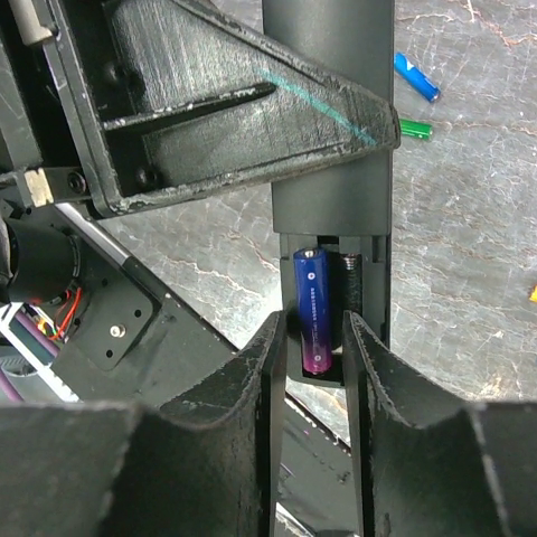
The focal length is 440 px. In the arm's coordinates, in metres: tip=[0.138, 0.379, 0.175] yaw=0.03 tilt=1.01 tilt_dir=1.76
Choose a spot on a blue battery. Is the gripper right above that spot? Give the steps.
Blue battery: pixel (311, 260)
Spot straight below the gripper: (313, 322)
Offset right in the image: about 0.004 m
Offset up in the image: about 0.019 m
Image right, in the arm's axes = (cos(yaw), sin(yaw)) = (cos(0.03), sin(0.03)) = (1.000, 0.030)
Image up, in the arm's axes = (-sin(yaw), cos(yaw)) = (-0.030, 1.000)
Move = offset right * image right + offset up * image up = 0.004 * (1.000, 0.030) + 0.019 * (-0.030, 1.000) = (0.003, 0.019) m
Goal = tip + move = (0.138, 0.379) + (0.003, 0.019) = (0.141, 0.398) m
Distance to move = sqrt(0.003^2 + 0.019^2) = 0.019 m
Lined up (within 0.02 m)? 0.019 < 0.02, so yes
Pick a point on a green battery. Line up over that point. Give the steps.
Green battery: pixel (415, 129)
Spot straight below the gripper: (313, 322)
Offset right in the image: about 0.035 m
Offset up in the image: about 0.129 m
Image right, in the arm's axes = (cos(yaw), sin(yaw)) = (cos(0.03), sin(0.03)) = (1.000, 0.030)
Image up, in the arm's axes = (-sin(yaw), cos(yaw)) = (-0.030, 1.000)
Move = offset right * image right + offset up * image up = 0.035 * (1.000, 0.030) + 0.129 * (-0.030, 1.000) = (0.031, 0.130) m
Goal = tip + move = (0.138, 0.379) + (0.031, 0.130) = (0.169, 0.509) m
Distance to move = sqrt(0.031^2 + 0.130^2) = 0.134 m
Lined up before moving (within 0.02 m)? 0.134 >= 0.02, so no
